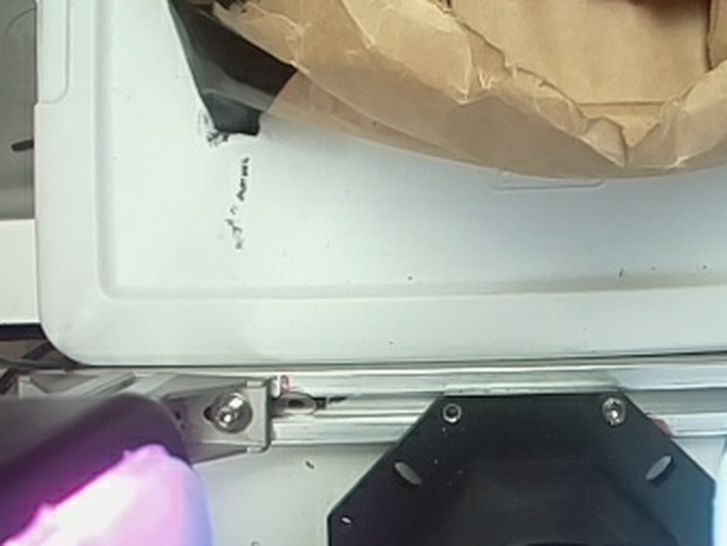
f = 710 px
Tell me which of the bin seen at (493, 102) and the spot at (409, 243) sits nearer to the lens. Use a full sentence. Measured from the camera, the closer of the bin seen at (493, 102) and the spot at (409, 243) is the bin seen at (493, 102).
